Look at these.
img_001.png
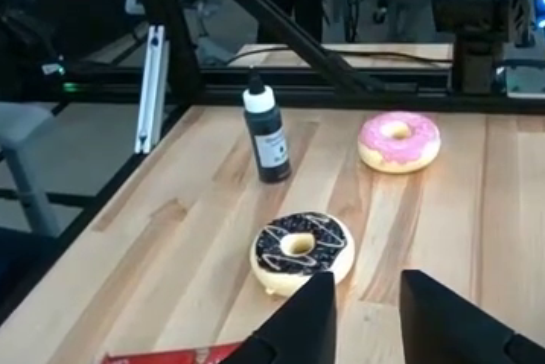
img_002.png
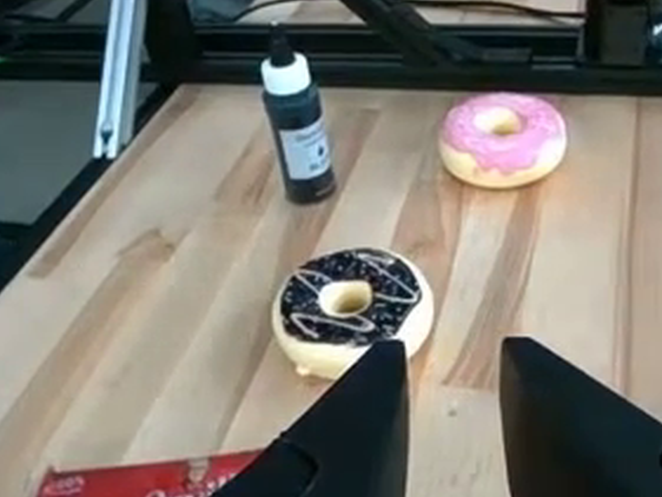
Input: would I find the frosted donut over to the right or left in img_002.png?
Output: right
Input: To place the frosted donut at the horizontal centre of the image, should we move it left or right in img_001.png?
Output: left
